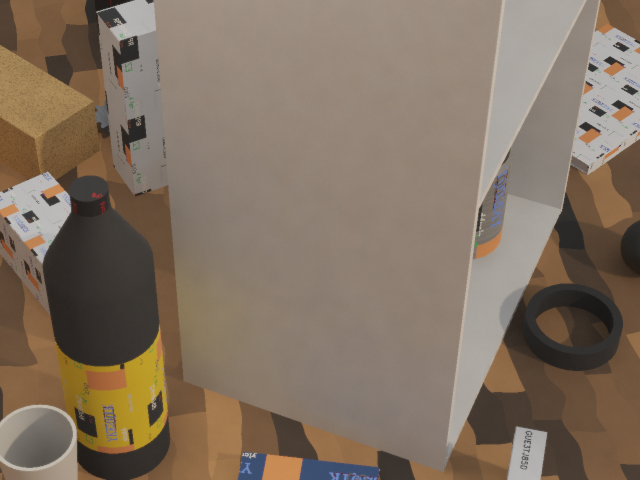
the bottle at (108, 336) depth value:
113cm.
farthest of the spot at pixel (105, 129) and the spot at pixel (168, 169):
The spot at pixel (105, 129).
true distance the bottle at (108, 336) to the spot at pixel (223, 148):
18cm.
